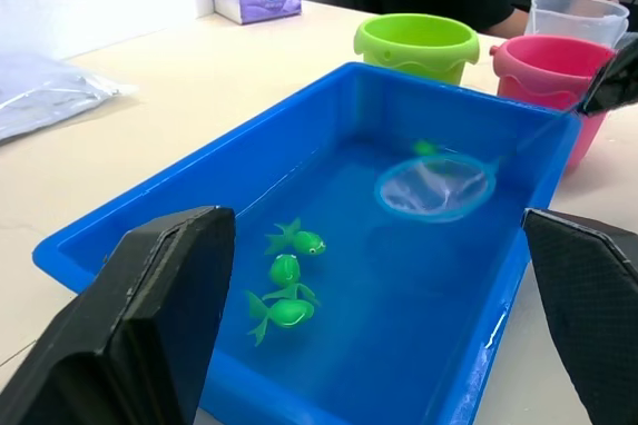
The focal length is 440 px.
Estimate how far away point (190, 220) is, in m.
0.076
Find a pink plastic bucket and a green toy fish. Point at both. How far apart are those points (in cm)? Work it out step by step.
Pink plastic bucket: pixel (532, 69), depth ≈ 34.2 cm
Green toy fish: pixel (285, 266), depth ≈ 25.3 cm
Difference in the image plane ≈ 23.4 cm
Depth difference = 34.2 − 25.3 = 8.9 cm
Straight-line distance = √(difference in the image plane² + depth difference²) = √(23.4² + 8.9²) = 25.0 cm
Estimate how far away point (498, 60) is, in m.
0.386
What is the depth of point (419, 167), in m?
0.345
